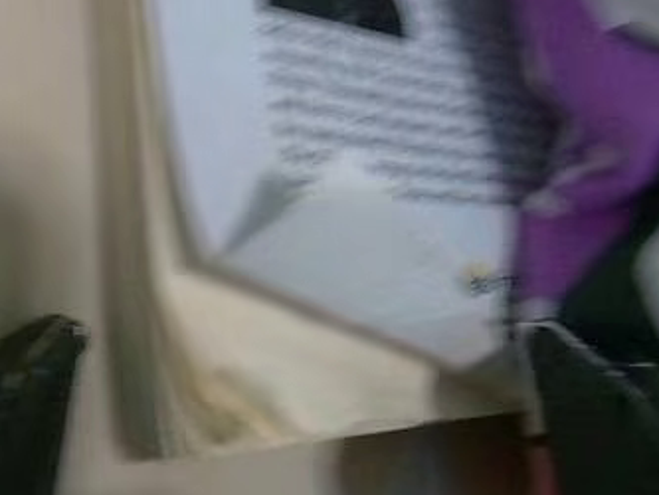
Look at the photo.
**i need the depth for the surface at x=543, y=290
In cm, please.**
12.6 cm

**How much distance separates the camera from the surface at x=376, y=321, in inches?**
4.4 in

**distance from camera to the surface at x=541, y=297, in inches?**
5.0 in

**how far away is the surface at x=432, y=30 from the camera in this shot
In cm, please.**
12.7 cm

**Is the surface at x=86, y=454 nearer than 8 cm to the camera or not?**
no

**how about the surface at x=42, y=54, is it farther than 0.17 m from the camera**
no

